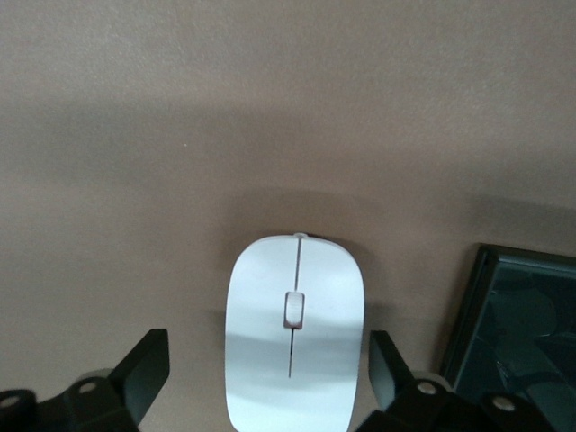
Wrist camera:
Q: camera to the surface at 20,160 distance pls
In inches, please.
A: 5.9 in
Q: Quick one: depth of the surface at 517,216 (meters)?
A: 0.137 m
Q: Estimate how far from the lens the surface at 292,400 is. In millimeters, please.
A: 145 mm
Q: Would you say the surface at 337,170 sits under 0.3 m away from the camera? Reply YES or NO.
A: YES
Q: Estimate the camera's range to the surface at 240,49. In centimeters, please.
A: 13.0 cm
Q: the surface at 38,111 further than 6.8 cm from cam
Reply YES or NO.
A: YES
